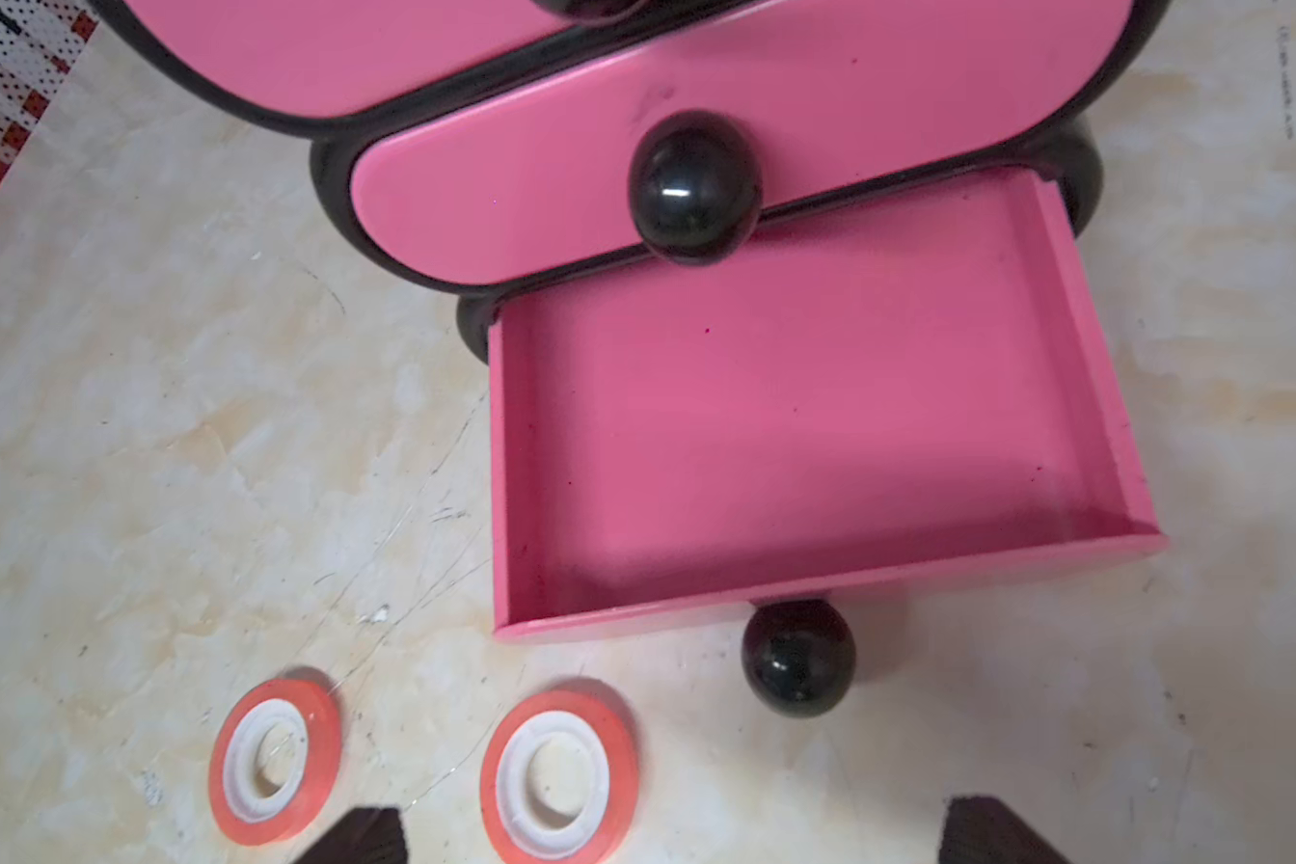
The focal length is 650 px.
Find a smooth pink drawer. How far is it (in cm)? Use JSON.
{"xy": [919, 54], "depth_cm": 13.5}
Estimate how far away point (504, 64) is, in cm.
13.5
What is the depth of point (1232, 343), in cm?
19.2
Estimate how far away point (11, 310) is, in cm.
42.4
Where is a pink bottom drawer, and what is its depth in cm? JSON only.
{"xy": [835, 412], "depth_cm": 20.9}
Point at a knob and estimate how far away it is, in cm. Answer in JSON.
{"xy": [693, 183], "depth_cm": 13.8}
